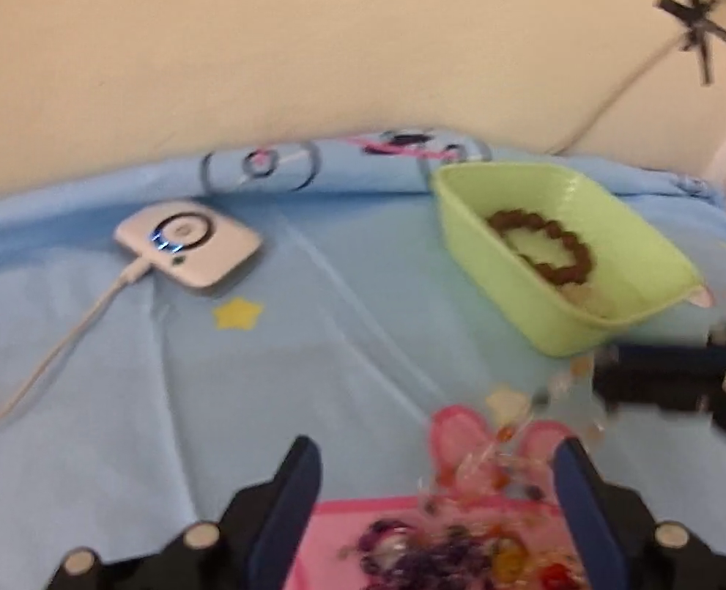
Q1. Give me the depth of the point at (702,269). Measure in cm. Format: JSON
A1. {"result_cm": 40}

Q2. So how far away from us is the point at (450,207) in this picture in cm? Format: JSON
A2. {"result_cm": 29}

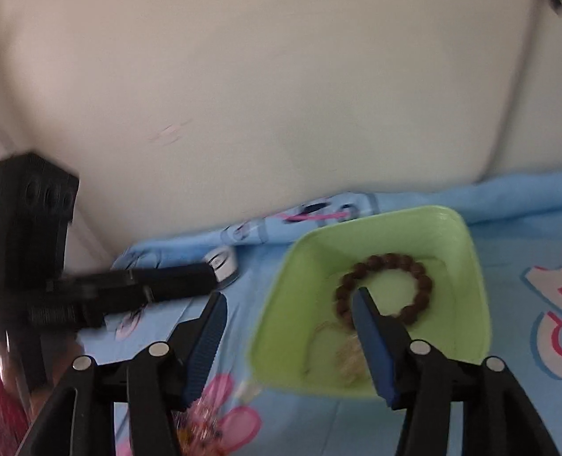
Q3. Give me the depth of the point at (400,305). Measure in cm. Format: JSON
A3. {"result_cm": 22}

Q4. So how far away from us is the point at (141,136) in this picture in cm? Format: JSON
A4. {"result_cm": 39}

